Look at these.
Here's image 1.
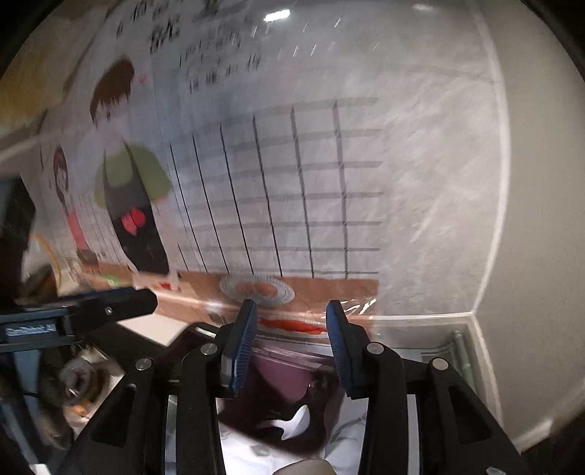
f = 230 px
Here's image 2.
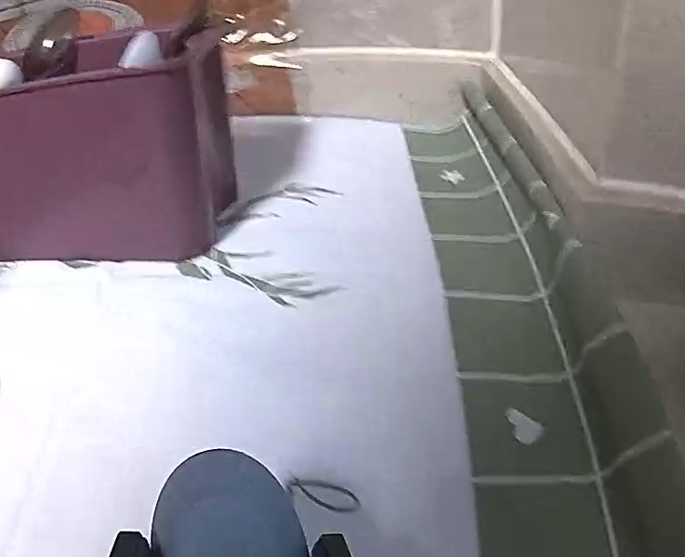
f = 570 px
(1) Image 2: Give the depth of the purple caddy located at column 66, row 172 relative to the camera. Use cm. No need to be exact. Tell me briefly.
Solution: The purple caddy located at column 66, row 172 sits about 25 cm away.
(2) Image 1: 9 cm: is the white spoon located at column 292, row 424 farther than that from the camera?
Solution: Yes.
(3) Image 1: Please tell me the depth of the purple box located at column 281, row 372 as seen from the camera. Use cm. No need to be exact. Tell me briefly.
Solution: It's roughly 18 cm from the lens.
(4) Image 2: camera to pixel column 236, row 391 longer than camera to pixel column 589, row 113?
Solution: No.
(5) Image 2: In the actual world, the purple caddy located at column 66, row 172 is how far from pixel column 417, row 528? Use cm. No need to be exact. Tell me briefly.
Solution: They're about 22 cm apart.
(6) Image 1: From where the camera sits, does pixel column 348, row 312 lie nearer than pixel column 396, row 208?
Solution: No.
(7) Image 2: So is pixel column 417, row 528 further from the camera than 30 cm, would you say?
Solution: No.
